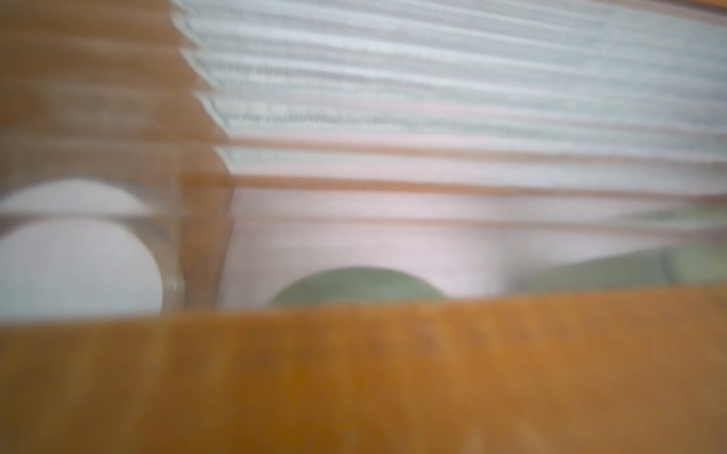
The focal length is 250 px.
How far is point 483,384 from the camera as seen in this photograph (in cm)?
8.4

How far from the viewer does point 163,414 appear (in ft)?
0.267

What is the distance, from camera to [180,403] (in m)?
0.083

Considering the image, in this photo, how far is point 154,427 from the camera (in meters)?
0.080

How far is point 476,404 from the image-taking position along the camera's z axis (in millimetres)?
92

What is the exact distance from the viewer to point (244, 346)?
0.096 metres

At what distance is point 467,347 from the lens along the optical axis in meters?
0.109

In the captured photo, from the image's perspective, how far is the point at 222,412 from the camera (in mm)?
77
